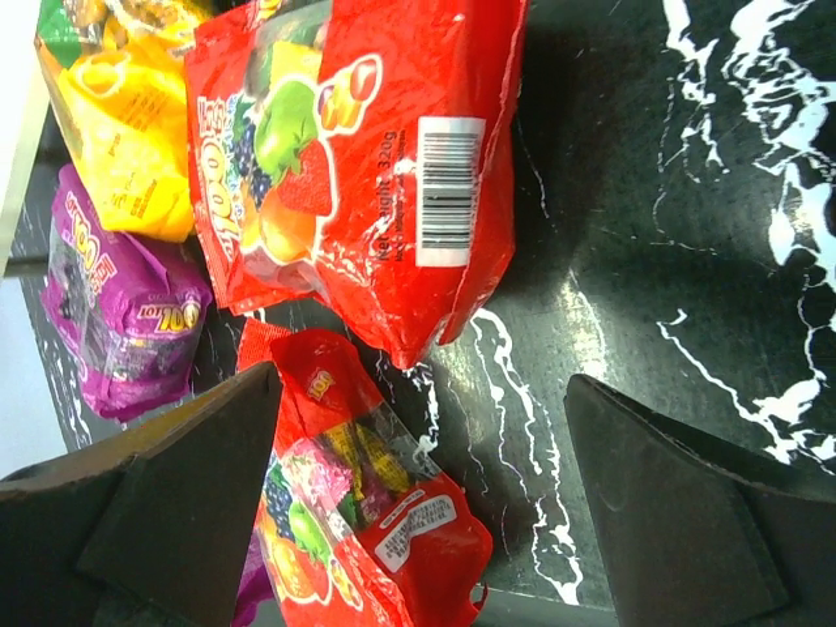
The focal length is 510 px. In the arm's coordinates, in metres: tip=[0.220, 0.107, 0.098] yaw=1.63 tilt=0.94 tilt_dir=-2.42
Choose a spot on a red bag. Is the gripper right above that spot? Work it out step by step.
Red bag: at (372, 541)
Spot straight below the gripper: (551, 336)
Offset right in the image ~ -0.052 m
Offset up in the image ~ -0.089 m
Image right, in the arm's axes = (cos(yaw), sin(yaw)) = (cos(1.63), sin(1.63)) = (-0.059, 0.998)
Image up, in the arm's axes = (-sin(yaw), cos(yaw)) = (-0.998, -0.059)
Move = offset right * image right + offset up * image up = -0.052 * (-0.059, 0.998) + (-0.089) * (-0.998, -0.059) = (0.092, -0.047) m
Target = tip + move = (0.220, 0.107) + (0.092, -0.047) = (0.312, 0.060) m
Distance to move = sqrt(0.092**2 + (-0.047)**2) = 0.103 m
Lined up (within 0.02 m)? 0.103 >= 0.02, so no
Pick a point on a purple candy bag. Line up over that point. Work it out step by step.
Purple candy bag: at (126, 299)
Spot straight below the gripper: (551, 336)
Offset right in the image ~ -0.247 m
Offset up in the image ~ 0.002 m
Image right, in the arm's axes = (cos(yaw), sin(yaw)) = (cos(1.63), sin(1.63)) = (-0.059, 0.998)
Image up, in the arm's axes = (-sin(yaw), cos(yaw)) = (-0.998, -0.059)
Move = offset right * image right + offset up * image up = -0.247 * (-0.059, 0.998) + 0.002 * (-0.998, -0.059) = (0.013, -0.247) m
Target = tip + move = (0.220, 0.107) + (0.013, -0.247) = (0.233, -0.140) m
Distance to move = sqrt(0.013**2 + (-0.247)**2) = 0.247 m
Already lined up (within 0.02 m)? 0.247 >= 0.02, so no
